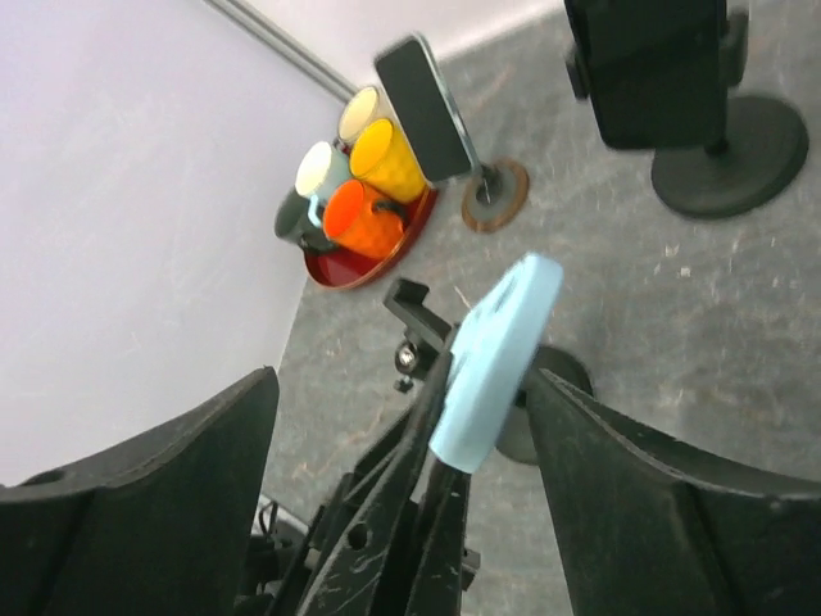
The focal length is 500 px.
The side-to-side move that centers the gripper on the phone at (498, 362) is 2.9 centimetres right.
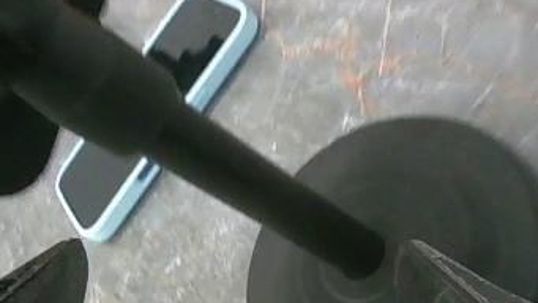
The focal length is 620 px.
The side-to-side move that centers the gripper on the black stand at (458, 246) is 6.5 centimetres right.
